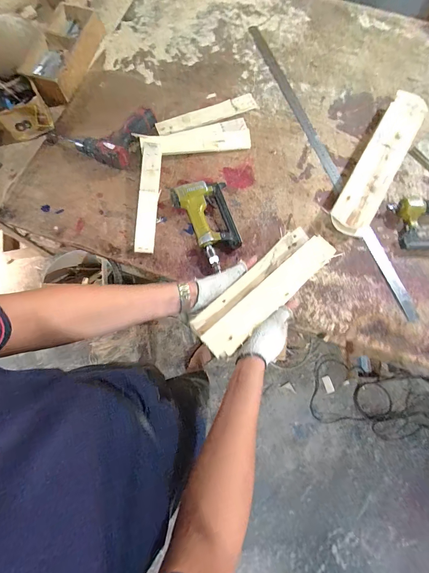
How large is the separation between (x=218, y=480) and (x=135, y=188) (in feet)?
2.126

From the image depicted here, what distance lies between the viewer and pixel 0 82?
74.8 centimetres

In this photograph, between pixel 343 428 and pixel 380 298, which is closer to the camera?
pixel 380 298

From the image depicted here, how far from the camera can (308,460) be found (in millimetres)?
1185

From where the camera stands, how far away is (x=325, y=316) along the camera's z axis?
633mm

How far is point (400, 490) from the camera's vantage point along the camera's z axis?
1133 mm

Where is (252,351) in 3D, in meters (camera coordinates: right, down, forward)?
(0.063, 0.107, 0.460)

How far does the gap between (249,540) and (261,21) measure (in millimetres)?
1802

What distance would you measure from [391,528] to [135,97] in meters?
1.792

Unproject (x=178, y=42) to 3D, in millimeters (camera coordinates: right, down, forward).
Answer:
(-105, -723, 825)

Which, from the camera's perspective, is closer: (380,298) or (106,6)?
(380,298)

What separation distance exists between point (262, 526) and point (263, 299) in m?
1.126

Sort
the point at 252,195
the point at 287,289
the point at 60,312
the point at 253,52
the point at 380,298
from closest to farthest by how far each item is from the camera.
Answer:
the point at 60,312 < the point at 287,289 < the point at 380,298 < the point at 252,195 < the point at 253,52

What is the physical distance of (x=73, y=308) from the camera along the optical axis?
1.291 ft

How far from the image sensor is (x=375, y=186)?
2.141 feet

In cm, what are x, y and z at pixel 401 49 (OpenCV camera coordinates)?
(54.0, -68.3, 78.2)

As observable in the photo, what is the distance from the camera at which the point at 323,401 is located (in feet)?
4.083

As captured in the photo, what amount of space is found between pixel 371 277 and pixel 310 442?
35.33 inches

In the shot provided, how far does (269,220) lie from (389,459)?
47.23 inches

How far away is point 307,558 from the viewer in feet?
3.570

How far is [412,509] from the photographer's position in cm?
110.1

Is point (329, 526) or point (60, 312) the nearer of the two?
point (60, 312)

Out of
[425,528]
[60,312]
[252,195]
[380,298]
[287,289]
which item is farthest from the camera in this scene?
[425,528]
